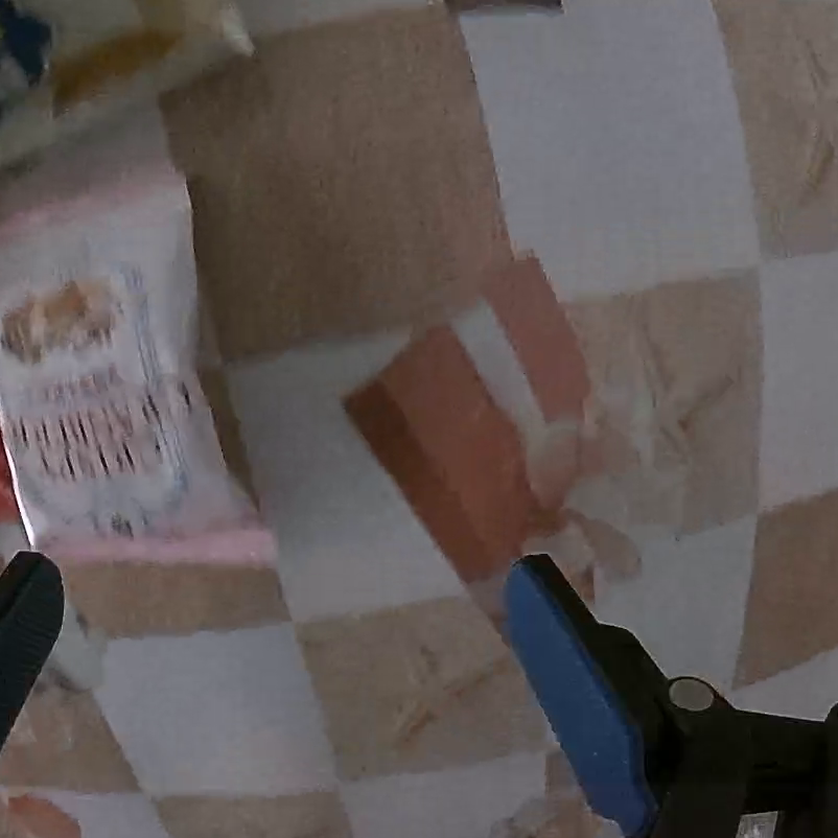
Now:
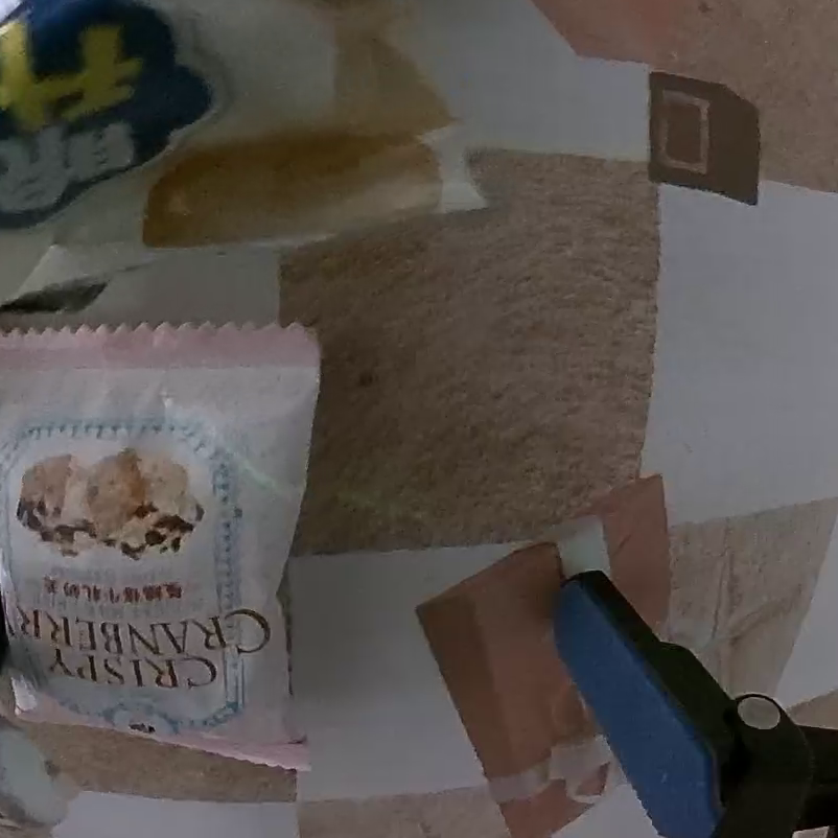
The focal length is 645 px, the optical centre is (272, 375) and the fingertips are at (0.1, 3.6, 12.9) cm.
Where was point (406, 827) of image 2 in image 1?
[405, 649]
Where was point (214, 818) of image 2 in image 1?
[226, 650]
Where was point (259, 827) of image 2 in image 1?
[267, 654]
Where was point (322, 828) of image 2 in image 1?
[323, 647]
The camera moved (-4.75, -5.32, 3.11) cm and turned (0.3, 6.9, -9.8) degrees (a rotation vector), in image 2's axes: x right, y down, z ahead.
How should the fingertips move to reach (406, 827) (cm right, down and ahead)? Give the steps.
Same point in image 1: (405, 649)
Lens distortion: too large to triangulate
Estimated depth ≈ 14.2 cm
Right of the camera ≈ 3.7 cm
Down from the camera ≈ 12.4 cm
From the fingertips = (right, down, depth) - fingertips = (3.7, 12.4, 14.2) - (0.1, 3.6, 12.9) = (3.6, 8.8, 1.3) cm
If I closed now, would that point be between the fingertips? no
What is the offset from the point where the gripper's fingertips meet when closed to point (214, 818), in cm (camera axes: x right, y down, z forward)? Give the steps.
Same point in image 1: (226, 650)
Lens distortion: too large to triangulate
Estimated depth ≈ 14.2 cm
Right of the camera ≈ -1.5 cm
Down from the camera ≈ 11.8 cm
From the fingertips = (right, down, depth) - fingertips = (-1.5, 11.8, 14.2) - (0.1, 3.6, 12.9) = (-1.6, 8.2, 1.3) cm
If I closed now, would that point be between the fingertips? no
